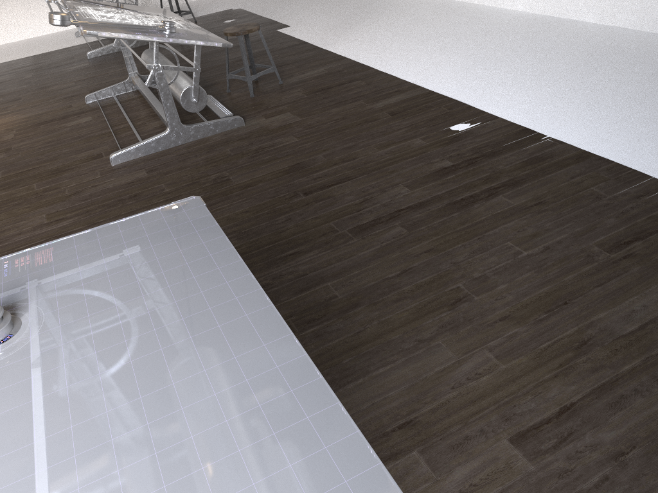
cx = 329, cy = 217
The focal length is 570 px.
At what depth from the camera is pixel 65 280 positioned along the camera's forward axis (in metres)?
1.31

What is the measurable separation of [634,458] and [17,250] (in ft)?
9.78

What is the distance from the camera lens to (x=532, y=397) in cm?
178

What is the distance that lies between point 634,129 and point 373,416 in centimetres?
244

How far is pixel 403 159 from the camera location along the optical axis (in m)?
3.35

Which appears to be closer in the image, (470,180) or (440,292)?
(440,292)

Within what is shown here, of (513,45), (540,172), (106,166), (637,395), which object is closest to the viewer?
(637,395)

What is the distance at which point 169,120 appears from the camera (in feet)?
13.0

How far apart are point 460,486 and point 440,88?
3248 millimetres

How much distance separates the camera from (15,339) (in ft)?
3.75

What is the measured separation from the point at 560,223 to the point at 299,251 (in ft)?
3.92

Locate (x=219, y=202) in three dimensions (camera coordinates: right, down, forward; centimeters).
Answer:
(-62, -8, 321)

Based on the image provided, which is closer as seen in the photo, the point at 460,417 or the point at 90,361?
the point at 90,361

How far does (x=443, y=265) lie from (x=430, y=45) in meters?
3.44

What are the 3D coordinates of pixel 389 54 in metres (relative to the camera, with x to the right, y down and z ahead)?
(0.56, -1.51, 5.27)

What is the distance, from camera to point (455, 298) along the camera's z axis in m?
2.23

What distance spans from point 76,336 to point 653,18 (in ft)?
16.7

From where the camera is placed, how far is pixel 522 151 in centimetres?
322

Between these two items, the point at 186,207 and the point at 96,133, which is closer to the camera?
the point at 186,207

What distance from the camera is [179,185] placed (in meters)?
3.49

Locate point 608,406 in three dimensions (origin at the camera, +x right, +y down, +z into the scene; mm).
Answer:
(844, 571, 1715)

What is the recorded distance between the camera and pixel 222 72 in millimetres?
5540

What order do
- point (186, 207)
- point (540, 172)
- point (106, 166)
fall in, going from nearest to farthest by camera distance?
1. point (186, 207)
2. point (540, 172)
3. point (106, 166)
